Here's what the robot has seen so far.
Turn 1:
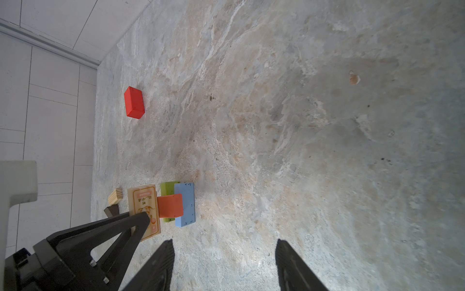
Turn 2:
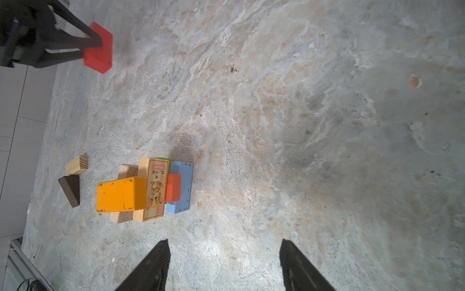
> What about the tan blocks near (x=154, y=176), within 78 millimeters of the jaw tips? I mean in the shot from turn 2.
No
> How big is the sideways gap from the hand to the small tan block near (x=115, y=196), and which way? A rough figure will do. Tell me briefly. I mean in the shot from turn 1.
Probably 279 millimeters to the left.
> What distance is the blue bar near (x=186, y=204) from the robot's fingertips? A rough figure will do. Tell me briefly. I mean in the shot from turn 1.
Close to 169 millimeters.
